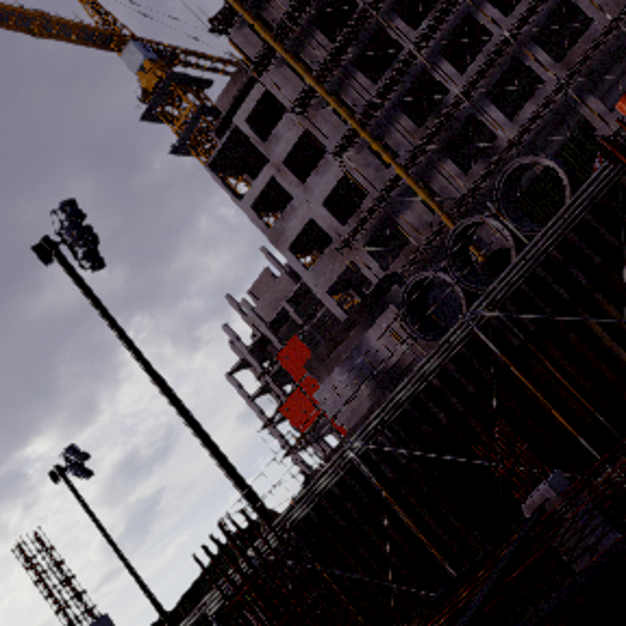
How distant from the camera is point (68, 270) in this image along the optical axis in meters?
22.8

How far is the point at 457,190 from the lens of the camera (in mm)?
37446

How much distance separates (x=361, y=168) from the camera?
42640 mm

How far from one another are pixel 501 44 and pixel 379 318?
72.5 feet

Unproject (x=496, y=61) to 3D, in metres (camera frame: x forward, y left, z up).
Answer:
(36.66, -10.30, 14.16)

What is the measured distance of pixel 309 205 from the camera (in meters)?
45.3

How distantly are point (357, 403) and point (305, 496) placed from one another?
213 inches

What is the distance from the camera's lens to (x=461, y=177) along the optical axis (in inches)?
1535

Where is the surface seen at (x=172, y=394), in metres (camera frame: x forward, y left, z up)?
(21.27, 3.70, -2.17)

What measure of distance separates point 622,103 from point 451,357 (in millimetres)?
6513

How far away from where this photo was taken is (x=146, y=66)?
218 feet

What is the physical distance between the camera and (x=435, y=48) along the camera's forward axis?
38.6m

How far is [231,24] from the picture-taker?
152ft

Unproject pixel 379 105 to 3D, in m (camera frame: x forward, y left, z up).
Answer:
(40.61, -4.11, 12.51)

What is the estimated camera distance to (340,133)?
141ft
